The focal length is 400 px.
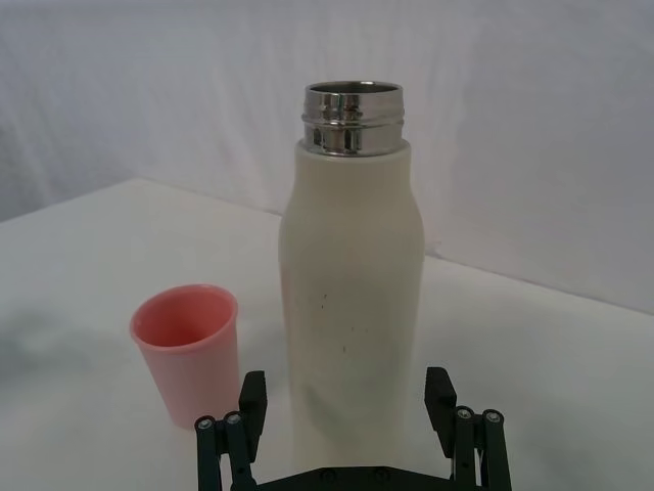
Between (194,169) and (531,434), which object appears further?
(194,169)

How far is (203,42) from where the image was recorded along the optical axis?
52.7 cm

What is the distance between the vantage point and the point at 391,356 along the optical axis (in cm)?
19.2

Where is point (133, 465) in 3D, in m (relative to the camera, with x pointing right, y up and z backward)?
(-0.129, -0.140, -0.262)

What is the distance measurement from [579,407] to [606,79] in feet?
0.85

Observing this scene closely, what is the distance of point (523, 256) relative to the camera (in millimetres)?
421

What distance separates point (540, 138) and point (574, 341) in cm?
18.5

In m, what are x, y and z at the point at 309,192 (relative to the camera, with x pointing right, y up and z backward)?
(-0.008, 0.024, -0.160)

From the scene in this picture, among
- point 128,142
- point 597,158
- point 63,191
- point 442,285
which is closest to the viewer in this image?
point 597,158

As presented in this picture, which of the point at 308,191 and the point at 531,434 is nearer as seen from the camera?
the point at 308,191

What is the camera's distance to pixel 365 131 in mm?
149

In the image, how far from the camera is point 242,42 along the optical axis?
0.50 meters

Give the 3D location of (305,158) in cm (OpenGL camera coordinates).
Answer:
(-1.0, 3.7, -15.8)

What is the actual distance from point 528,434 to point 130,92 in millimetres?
715

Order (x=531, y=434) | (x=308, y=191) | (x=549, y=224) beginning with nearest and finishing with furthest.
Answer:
(x=308, y=191) → (x=531, y=434) → (x=549, y=224)

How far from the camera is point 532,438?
0.27m

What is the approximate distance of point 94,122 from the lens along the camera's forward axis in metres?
0.75

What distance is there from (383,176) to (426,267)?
1.085 ft

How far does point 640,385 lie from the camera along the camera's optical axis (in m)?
0.31

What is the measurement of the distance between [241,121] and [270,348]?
33.6 cm

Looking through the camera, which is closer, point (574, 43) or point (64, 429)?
point (64, 429)

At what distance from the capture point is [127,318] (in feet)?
1.31

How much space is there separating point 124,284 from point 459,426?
0.42m
